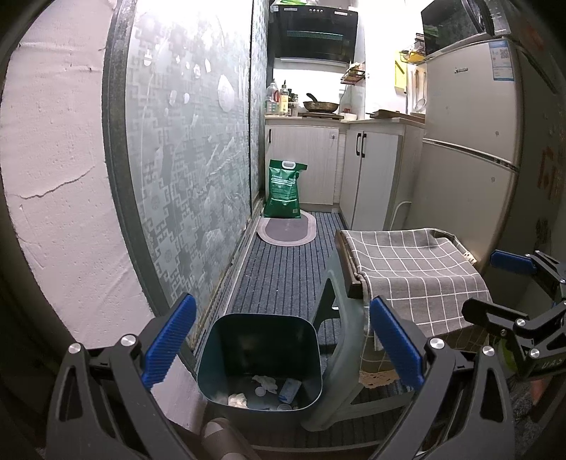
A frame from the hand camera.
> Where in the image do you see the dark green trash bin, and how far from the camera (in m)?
(261, 332), 0.470 m
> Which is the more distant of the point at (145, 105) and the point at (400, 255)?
the point at (400, 255)
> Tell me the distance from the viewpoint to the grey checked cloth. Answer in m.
0.334 m
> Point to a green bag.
(284, 189)
